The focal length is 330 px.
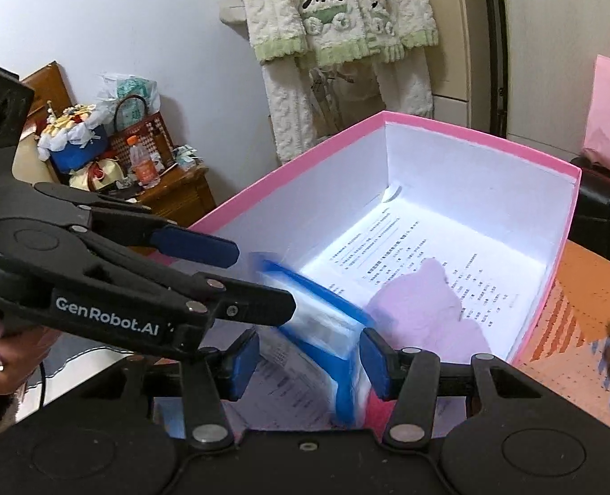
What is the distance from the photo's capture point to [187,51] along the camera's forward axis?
1088 mm

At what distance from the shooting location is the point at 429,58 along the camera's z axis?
0.942 meters

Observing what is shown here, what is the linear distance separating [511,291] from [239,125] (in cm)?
134.1

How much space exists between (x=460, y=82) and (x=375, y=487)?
1.164m

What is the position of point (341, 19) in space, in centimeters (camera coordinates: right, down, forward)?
(9.0, -56.9, 68.6)

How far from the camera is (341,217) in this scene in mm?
330

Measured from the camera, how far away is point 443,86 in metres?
0.972

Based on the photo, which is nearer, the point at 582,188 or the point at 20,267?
the point at 20,267

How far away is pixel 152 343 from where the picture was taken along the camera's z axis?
0.295ft

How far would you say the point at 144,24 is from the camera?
936 mm

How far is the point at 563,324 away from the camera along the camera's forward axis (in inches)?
8.40

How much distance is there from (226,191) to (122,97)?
0.663 metres

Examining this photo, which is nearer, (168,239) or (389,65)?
(168,239)

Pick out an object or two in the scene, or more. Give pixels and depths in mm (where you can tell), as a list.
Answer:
- patterned cloth [582,323]: 206 mm
- pack [318,323]

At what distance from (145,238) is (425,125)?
25.8 cm

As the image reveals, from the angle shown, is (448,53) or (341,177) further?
(448,53)

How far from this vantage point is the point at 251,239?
25.8cm

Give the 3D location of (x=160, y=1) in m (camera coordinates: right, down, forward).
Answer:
(-0.542, -0.937, 0.917)
